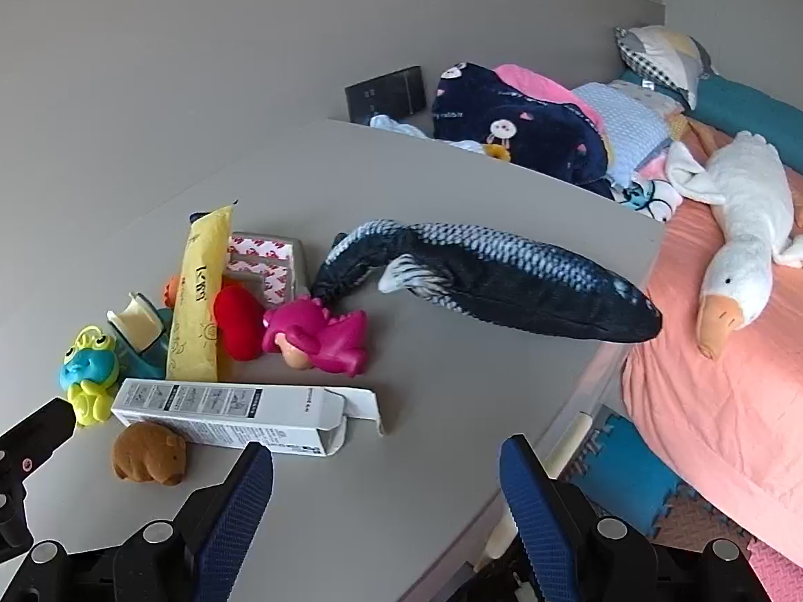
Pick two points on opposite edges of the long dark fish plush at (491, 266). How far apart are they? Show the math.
True size ≈ 5.3 cm
Endpoints: (484, 322), (497, 231)
Size in the image = √((497 − 484)² + (322 − 231)²) = 92 px
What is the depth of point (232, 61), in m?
0.424
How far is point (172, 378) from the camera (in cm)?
25.2
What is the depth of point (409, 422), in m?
0.227
